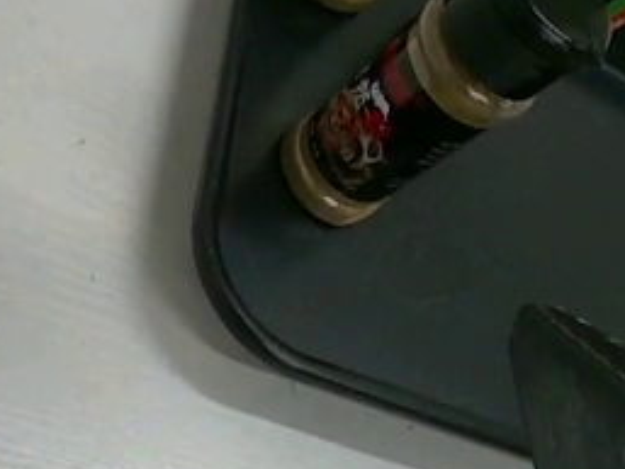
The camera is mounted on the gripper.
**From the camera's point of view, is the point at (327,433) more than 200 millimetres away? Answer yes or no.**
Yes

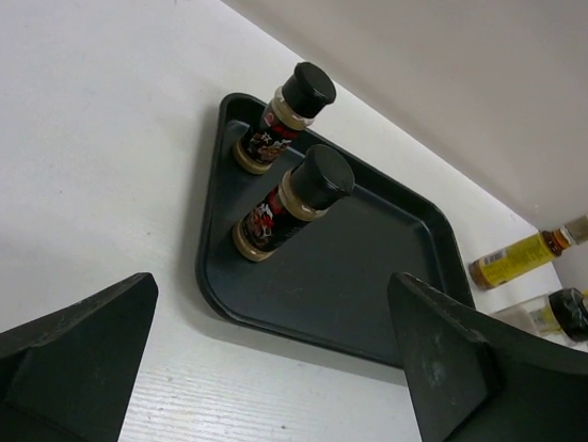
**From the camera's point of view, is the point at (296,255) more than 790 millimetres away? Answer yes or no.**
No

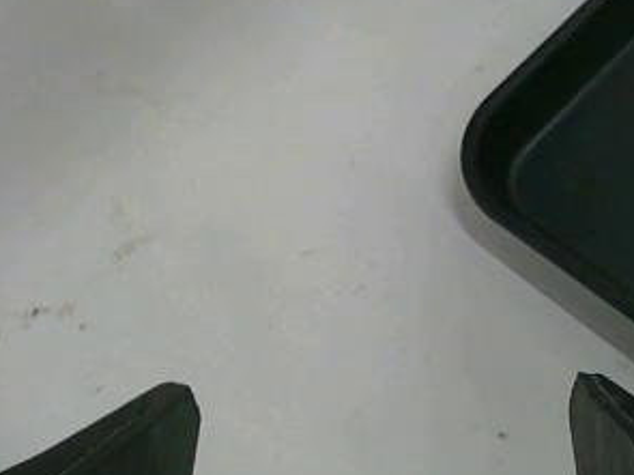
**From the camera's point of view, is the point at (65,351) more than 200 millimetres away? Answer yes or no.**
Yes

